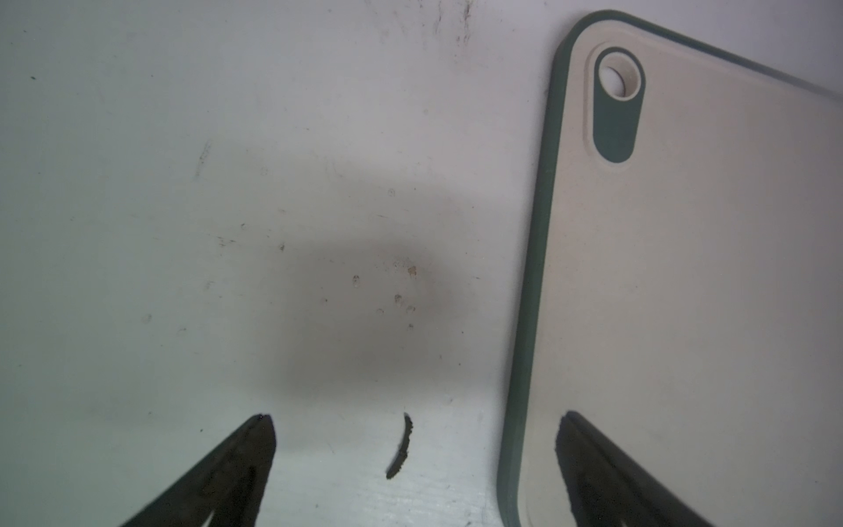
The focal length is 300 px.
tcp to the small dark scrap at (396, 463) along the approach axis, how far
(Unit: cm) 1.7cm
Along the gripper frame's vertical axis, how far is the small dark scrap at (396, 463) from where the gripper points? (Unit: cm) down 4.9cm
